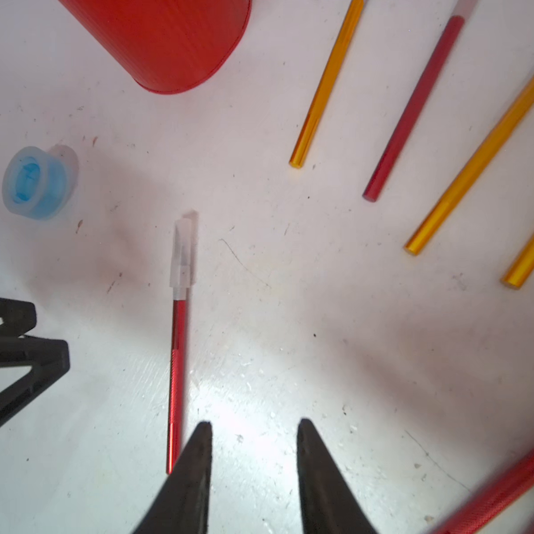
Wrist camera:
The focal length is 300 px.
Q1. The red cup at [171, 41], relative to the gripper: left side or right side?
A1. Left.

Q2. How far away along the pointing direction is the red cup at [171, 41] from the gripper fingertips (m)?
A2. Approx. 0.150 metres.

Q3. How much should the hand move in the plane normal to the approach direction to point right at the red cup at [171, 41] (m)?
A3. 0.052 metres to the left, then 0.120 metres up.

